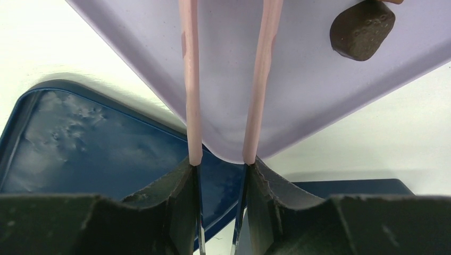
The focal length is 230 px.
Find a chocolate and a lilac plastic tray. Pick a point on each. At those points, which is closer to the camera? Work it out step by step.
Chocolate: at (362, 25), depth: about 12.3 cm
Lilac plastic tray: at (323, 85), depth: about 16.0 cm
Compare the depths: 12.3 < 16.0
Answer: chocolate
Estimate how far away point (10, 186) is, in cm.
17.0
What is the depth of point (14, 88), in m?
0.131
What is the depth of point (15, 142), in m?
0.148
